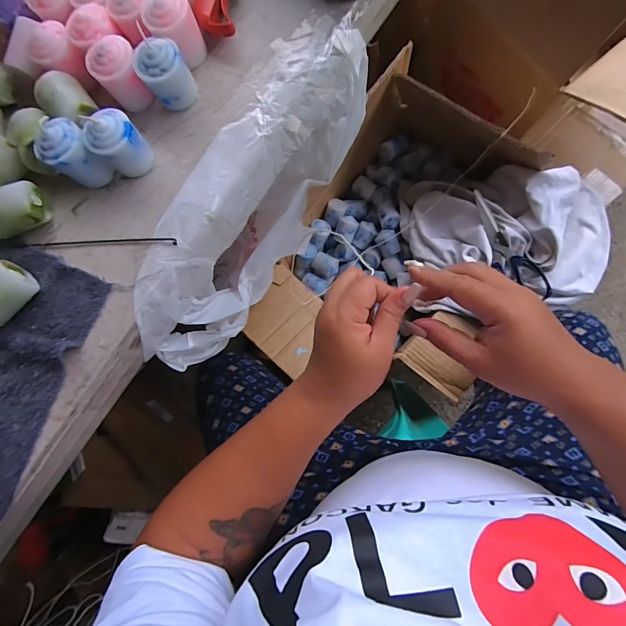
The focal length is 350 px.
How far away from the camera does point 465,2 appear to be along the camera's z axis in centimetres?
53.3

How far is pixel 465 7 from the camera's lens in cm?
53.8

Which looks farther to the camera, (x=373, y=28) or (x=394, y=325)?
(x=373, y=28)

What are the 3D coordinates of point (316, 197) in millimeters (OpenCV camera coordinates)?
(7, -201, 608)

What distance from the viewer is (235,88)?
30.3 cm

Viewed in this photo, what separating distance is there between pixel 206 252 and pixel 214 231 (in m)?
0.021

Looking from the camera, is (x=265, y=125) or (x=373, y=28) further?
(x=373, y=28)

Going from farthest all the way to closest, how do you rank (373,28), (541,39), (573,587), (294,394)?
(541,39) → (373,28) → (294,394) → (573,587)

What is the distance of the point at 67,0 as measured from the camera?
0.953ft

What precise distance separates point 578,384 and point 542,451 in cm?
18.5

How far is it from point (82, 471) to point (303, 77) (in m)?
0.718

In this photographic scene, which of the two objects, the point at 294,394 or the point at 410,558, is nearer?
the point at 410,558

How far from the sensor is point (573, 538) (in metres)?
0.186

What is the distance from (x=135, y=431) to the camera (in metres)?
0.763

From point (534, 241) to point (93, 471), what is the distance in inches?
33.11

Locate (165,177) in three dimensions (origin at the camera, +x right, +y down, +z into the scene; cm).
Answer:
(-12.5, -11.5, 29.8)

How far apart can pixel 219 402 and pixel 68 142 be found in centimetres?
33.7

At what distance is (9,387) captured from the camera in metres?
0.285

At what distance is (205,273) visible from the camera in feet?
1.078

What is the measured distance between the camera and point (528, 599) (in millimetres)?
168

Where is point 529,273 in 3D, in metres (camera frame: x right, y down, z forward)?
(0.317, -0.059, 0.514)

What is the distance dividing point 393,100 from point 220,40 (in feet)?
1.154

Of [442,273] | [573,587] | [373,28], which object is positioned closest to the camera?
[573,587]
